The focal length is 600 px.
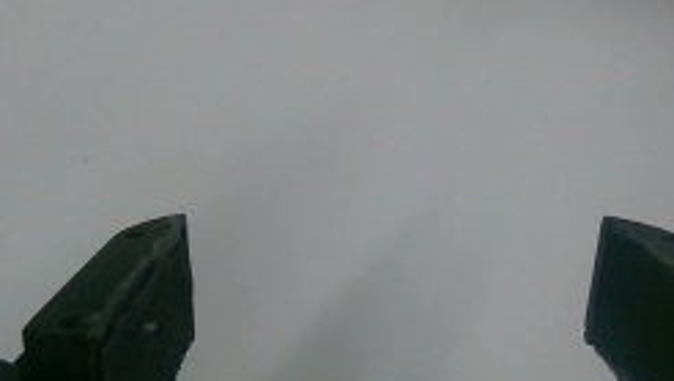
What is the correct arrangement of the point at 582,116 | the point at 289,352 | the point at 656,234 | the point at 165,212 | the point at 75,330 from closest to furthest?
the point at 75,330 < the point at 656,234 < the point at 289,352 < the point at 165,212 < the point at 582,116

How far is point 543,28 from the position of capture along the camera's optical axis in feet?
0.988

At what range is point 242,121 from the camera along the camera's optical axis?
25.6cm

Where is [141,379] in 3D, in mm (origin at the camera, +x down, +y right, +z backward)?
(25, -26, -77)

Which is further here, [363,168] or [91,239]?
[363,168]

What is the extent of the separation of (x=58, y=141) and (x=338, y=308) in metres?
0.133

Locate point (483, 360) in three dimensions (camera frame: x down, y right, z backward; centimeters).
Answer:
(6.1, 5.2, -21.0)

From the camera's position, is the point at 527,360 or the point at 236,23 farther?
the point at 236,23

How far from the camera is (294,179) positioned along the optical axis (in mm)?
242

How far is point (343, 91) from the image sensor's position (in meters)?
0.269

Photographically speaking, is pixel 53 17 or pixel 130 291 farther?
pixel 53 17

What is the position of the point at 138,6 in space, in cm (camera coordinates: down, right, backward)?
(-8.7, -9.4, -28.6)

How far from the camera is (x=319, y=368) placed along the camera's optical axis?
20.3 centimetres

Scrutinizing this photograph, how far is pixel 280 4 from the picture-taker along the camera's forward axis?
29.5cm

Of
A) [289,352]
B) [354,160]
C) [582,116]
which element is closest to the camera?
[289,352]

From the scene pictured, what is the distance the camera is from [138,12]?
0.932 feet

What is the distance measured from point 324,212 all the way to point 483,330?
0.075 meters

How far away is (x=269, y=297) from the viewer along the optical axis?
215mm

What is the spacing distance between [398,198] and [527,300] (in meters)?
0.063

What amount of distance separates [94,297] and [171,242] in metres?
0.019

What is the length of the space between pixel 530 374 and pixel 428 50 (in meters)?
0.155

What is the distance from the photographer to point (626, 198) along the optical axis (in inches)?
9.90

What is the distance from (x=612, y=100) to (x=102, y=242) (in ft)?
0.765
